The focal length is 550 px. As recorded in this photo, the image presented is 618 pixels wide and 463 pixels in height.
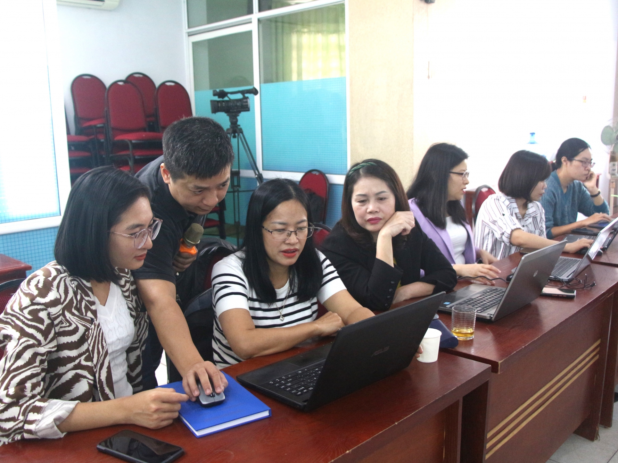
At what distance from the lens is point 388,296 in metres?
1.88

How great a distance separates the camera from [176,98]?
5.91m

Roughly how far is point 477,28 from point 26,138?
363 cm

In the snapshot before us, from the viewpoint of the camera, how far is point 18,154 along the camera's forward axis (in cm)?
316

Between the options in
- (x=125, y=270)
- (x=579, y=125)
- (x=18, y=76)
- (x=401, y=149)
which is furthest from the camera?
(x=579, y=125)

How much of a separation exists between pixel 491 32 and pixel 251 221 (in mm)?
4081

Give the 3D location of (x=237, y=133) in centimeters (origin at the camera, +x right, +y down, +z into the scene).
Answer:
(-67, -92, 510)

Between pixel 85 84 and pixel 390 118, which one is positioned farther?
pixel 85 84

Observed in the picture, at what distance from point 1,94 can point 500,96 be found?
4.12 m

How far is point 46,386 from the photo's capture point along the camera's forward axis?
118cm

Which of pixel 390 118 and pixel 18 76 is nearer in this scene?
pixel 18 76

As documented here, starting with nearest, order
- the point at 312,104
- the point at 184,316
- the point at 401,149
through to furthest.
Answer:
1. the point at 184,316
2. the point at 401,149
3. the point at 312,104

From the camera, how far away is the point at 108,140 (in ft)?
17.1

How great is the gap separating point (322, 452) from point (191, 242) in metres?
0.90

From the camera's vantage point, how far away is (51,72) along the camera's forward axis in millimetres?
3260

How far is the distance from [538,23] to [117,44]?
4323 mm

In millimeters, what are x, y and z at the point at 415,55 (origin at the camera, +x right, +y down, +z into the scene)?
(787, -1303, 4078)

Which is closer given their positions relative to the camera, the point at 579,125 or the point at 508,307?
the point at 508,307

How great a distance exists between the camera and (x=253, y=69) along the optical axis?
5579mm

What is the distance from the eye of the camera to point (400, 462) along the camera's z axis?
126 centimetres

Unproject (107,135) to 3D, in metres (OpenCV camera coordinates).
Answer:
(-1.92, -0.92, 5.20)

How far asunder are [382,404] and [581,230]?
262cm

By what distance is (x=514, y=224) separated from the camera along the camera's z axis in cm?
293
